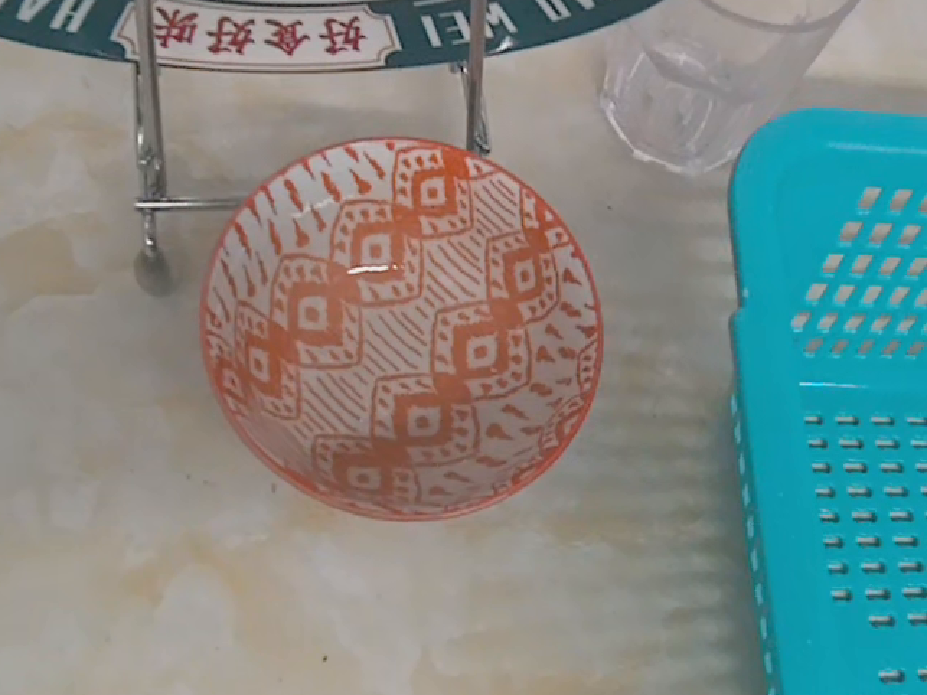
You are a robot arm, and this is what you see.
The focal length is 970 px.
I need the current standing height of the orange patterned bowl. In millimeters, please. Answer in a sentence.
It stands 47 mm high.
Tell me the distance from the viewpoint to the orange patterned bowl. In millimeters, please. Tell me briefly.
About 329 mm.
